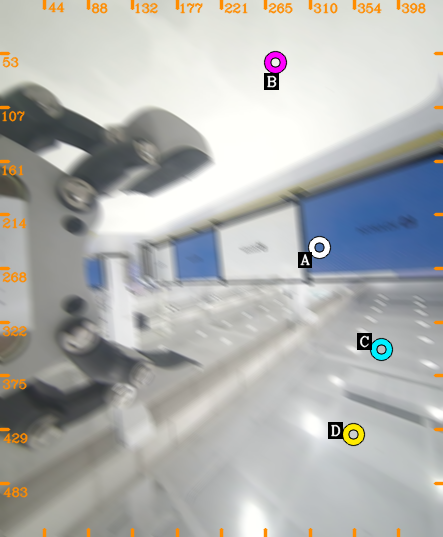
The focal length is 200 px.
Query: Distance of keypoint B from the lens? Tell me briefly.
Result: In camera coordinates, keypoint B has a depth of 0.21 metres.
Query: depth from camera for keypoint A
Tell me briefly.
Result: Keypoint A lies at roughly 2.05 metres from the camera.
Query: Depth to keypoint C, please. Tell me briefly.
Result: The estimated depth of keypoint C from the camera is 4.27 metres.
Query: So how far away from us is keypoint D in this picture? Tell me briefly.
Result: Measured from the camera, keypoint D is 2.55 metres away.
